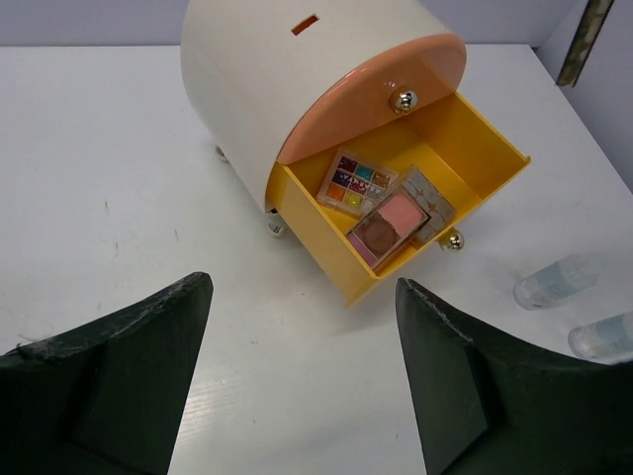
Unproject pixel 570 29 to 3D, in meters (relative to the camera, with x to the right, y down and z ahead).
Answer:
(0.492, -0.411, 0.745)

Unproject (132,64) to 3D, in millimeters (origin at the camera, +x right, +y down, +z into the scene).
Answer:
(-259, -248, 541)

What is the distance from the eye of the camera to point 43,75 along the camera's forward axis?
50.1 centimetres

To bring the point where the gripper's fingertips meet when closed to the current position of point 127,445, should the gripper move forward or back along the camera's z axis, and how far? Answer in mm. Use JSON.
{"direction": "back", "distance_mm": 62}

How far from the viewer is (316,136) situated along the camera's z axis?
0.979 feet

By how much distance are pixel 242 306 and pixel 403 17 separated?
31.2 cm

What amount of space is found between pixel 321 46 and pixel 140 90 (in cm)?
35.2

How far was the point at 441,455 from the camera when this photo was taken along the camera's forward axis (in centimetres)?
9.4

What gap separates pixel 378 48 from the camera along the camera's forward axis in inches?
10.81

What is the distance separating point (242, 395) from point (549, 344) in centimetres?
38.3

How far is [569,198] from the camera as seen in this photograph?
61.1 cm

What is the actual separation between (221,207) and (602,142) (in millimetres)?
715

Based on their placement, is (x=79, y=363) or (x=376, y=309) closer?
(x=79, y=363)

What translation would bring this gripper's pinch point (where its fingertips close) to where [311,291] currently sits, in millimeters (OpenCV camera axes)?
(0, 42, 301)

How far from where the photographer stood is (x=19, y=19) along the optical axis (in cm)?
49.2

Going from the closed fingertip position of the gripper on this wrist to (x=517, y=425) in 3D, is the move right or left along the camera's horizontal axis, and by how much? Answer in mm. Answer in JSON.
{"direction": "right", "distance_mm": 37}

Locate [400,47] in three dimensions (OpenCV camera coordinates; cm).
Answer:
(6.0, -14.0, 27.8)

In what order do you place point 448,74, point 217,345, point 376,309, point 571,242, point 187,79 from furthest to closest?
point 571,242
point 376,309
point 217,345
point 187,79
point 448,74

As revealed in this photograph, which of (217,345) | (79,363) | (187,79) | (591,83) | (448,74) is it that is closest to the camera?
(79,363)

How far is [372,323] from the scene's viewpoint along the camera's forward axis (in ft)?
1.48

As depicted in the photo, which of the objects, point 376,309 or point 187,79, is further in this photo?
point 376,309

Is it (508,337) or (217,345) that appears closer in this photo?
(508,337)

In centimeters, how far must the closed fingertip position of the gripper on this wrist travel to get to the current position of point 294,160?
17.9

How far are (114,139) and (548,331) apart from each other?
1.980 feet

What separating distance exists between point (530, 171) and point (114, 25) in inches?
25.83

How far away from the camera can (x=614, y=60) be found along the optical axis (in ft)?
2.24

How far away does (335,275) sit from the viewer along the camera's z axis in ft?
1.09
